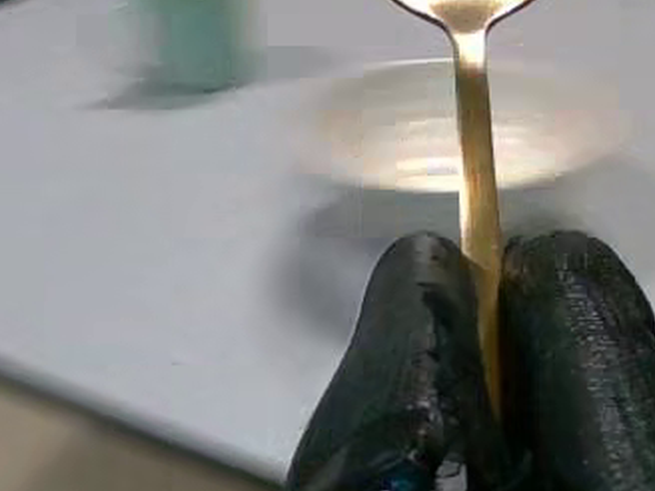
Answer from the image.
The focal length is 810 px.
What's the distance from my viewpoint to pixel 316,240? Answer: 40.2 cm
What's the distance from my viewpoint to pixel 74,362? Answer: 34.8 cm
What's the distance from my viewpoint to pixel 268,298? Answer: 36.9 cm
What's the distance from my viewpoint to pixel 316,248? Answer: 39.6 cm
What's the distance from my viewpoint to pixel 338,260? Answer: 38.6 cm
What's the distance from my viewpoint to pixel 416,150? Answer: 42.5 cm
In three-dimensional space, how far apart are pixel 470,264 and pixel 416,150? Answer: 33.6 cm
